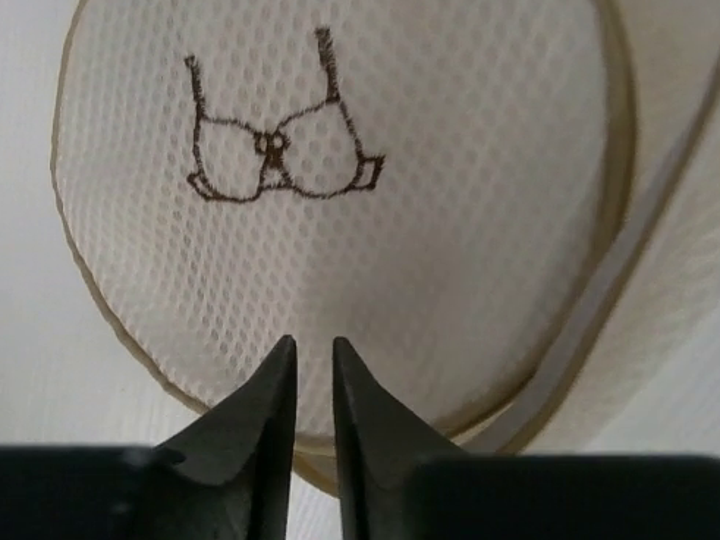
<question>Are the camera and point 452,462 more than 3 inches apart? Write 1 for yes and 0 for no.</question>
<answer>0</answer>
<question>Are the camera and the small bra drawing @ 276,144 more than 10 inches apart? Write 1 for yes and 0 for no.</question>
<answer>0</answer>
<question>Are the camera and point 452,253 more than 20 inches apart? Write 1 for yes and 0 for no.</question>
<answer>0</answer>
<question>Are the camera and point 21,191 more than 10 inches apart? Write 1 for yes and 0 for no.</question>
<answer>0</answer>
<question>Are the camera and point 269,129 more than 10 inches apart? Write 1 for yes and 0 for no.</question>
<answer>0</answer>
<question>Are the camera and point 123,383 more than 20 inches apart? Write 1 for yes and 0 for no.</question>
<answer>0</answer>
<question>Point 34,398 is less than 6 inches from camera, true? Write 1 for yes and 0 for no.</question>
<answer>0</answer>
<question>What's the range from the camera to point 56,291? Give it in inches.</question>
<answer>8.8 inches.</answer>
